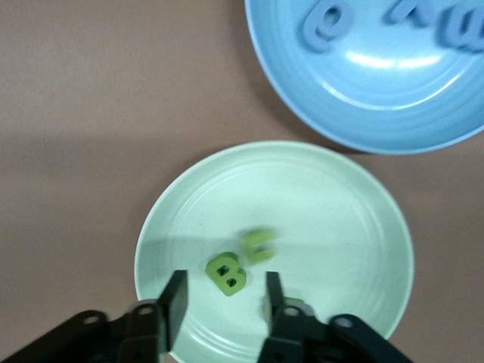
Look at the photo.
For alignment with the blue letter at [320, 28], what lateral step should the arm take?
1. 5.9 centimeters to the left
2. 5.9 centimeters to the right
2
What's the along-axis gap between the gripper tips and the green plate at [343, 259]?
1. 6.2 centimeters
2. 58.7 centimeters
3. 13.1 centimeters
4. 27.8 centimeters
1
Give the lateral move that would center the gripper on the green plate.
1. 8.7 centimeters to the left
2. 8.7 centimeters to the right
2
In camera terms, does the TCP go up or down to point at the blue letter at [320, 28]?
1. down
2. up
2
